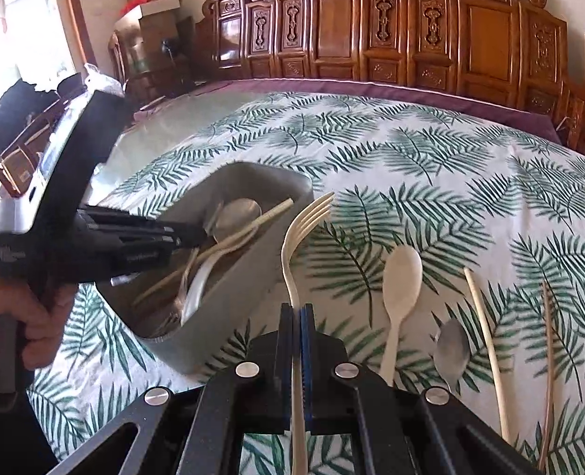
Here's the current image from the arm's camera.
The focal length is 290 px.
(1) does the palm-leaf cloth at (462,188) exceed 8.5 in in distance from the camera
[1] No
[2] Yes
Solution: 2
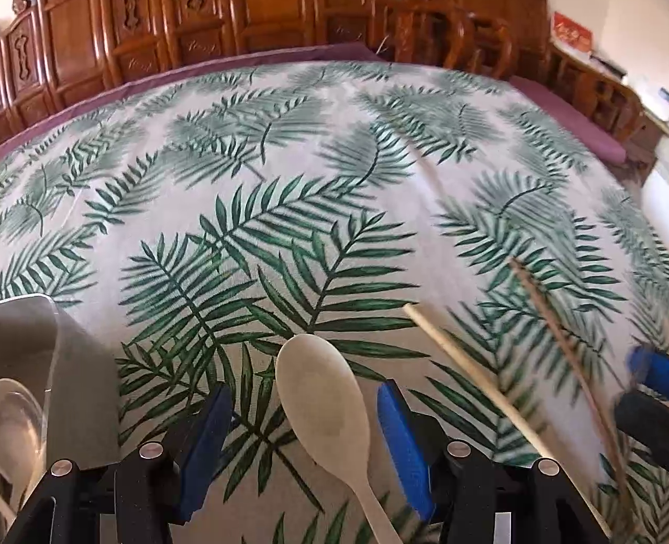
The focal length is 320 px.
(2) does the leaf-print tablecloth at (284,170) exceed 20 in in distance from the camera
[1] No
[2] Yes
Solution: 1
